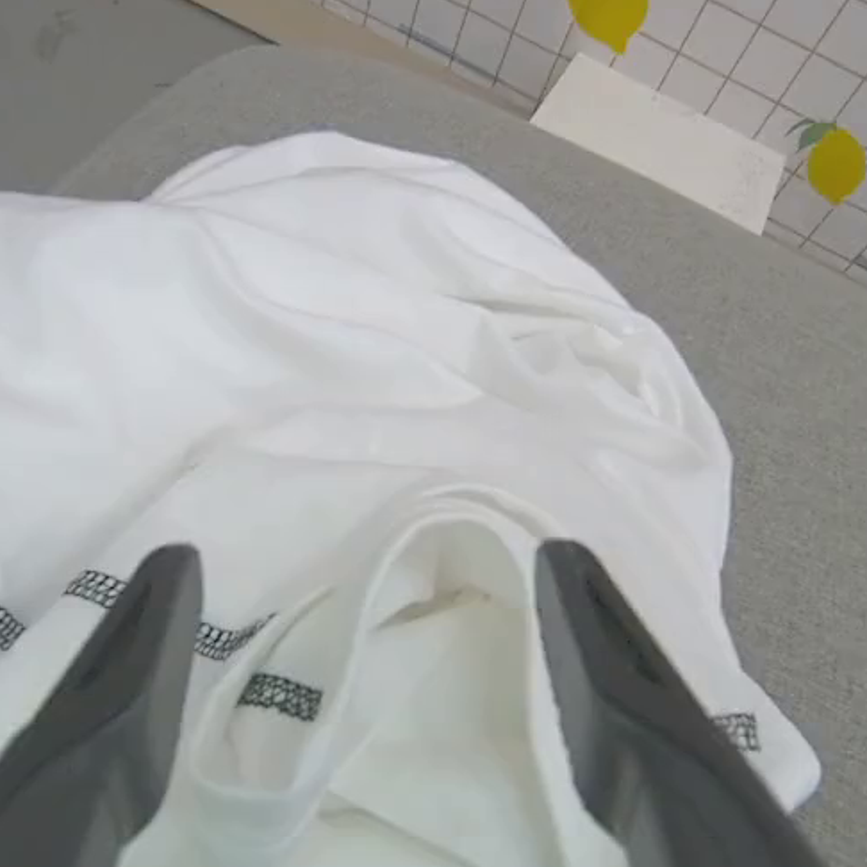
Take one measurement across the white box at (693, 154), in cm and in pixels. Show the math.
Actual span ≈ 22.1 cm
Endpoints: (553, 84), (775, 195)
Apparent span = √((775 - 553)² + (195 - 84)²) = 248 px
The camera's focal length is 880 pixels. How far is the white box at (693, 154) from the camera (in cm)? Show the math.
Distance = focal length × actual span / apparent span = 880 × 22.1 / 248 = 78.4 cm
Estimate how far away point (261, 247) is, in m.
0.256
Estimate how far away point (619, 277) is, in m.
0.339
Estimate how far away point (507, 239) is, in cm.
27.6
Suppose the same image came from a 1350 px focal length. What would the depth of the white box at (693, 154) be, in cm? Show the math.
Distance = focal length × actual span / apparent span = 1350 × 22.1 / 248 = 120.3 cm
